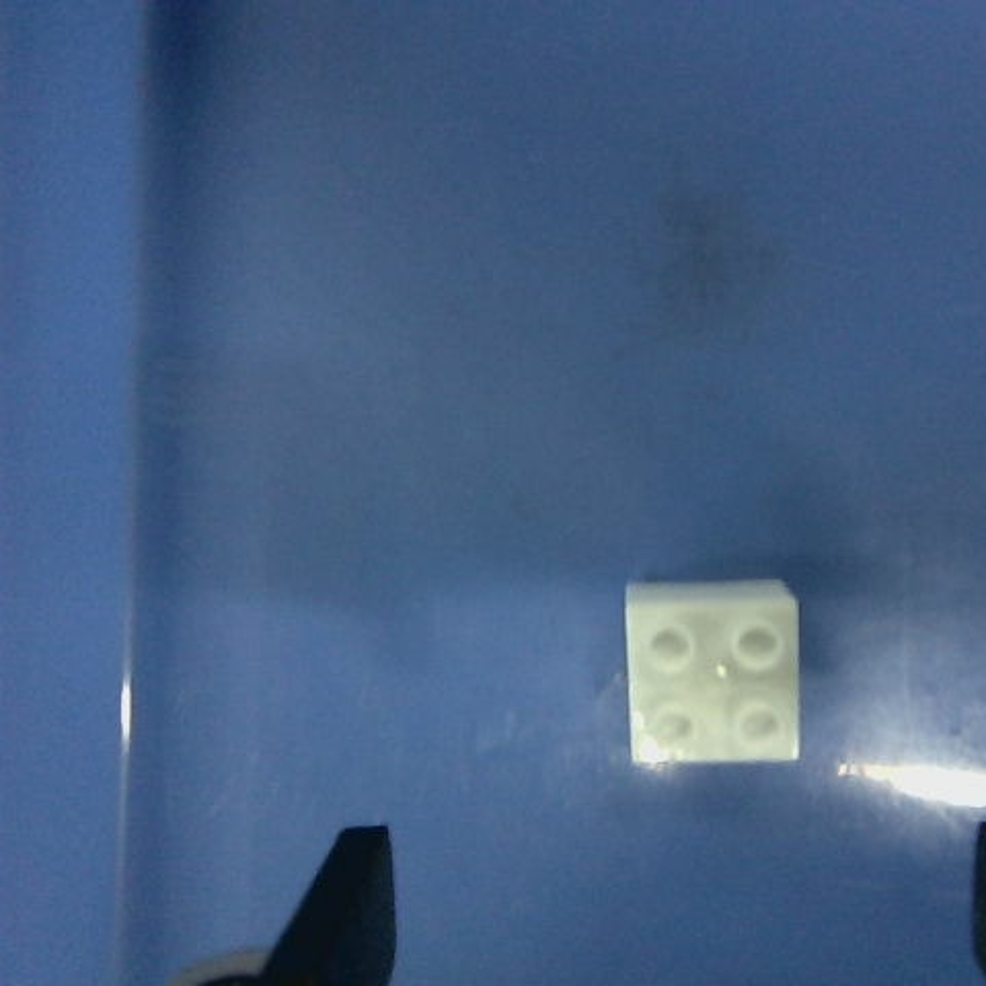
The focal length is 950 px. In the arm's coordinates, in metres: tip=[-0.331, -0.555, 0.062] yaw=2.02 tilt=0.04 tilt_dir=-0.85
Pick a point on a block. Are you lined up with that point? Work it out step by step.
Block: pixel (711, 646)
Going straight down, the gripper lands at: (679, 742)
Error right in the image ≈ 0.007 m
Error up in the image ≈ 0.020 m
Image right, in the arm's axes = (cos(yaw), sin(yaw)) = (cos(2.02), sin(2.02)) = (-0.434, 0.901)
Image up, in the arm's axes = (-sin(yaw), cos(yaw)) = (-0.901, -0.434)
Move = error right × image right + error up × image up = 0.007 × (-0.434, 0.901) + 0.020 × (-0.901, -0.434) = (-0.021, -0.002) m
Target = tip + move = (-0.331, -0.555) + (-0.021, -0.002) = (-0.352, -0.557) m
Distance to move = √((-0.021)² + (-0.002)²) = 0.021 m
Lined up (within 0.02 m)? 0.021 ≥ 0.02, so no
